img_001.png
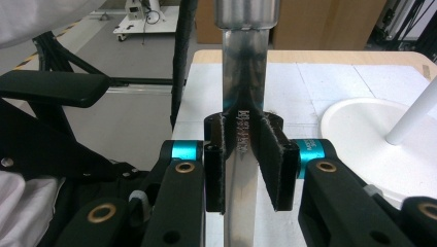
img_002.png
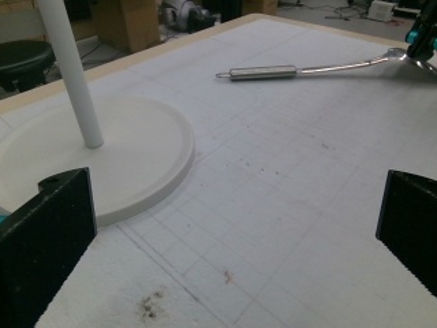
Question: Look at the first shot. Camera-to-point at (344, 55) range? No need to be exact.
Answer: 0.57 m.

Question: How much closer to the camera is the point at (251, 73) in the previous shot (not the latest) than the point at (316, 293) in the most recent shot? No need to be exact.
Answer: 0.11 m.

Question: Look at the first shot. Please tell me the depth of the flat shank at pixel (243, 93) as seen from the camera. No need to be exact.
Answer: 0.10 m.

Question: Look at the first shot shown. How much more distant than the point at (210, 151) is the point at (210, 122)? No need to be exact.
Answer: 0.02 m.

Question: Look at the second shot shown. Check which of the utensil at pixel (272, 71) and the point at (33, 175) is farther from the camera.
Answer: The utensil at pixel (272, 71).

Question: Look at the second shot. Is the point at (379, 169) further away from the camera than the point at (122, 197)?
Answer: Yep.

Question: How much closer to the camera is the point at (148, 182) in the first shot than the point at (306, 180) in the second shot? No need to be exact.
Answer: 0.22 m.

